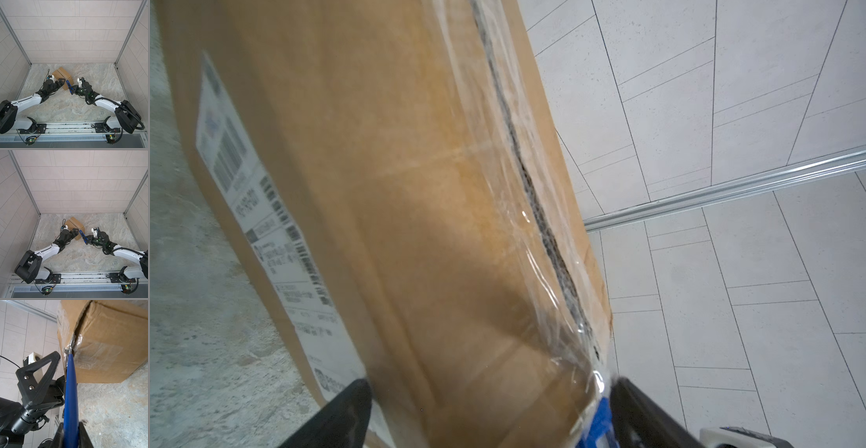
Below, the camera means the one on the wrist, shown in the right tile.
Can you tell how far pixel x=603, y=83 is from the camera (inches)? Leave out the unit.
18.8
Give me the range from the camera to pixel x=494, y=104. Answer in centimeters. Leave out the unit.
8.2
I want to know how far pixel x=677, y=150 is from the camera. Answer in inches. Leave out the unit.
23.9
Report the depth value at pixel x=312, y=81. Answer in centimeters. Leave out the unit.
5.8
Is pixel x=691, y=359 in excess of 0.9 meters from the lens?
Nope
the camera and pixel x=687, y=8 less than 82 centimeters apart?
Yep
